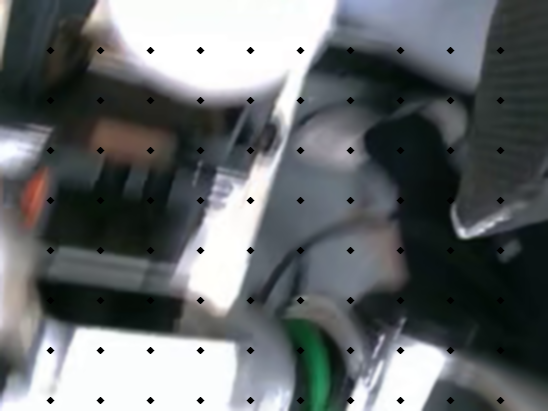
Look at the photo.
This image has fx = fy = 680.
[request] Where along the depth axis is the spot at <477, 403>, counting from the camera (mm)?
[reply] 303
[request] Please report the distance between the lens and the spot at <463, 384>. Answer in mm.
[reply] 311
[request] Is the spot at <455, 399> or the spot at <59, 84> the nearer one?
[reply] spot at <59, 84>
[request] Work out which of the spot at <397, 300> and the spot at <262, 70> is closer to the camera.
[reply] spot at <262, 70>
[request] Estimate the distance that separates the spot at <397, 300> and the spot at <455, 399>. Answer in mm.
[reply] 54
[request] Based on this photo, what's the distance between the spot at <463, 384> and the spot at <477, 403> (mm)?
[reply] 11
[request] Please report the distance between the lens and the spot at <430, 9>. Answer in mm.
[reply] 519
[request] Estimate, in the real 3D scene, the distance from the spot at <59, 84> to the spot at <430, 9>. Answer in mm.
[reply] 416
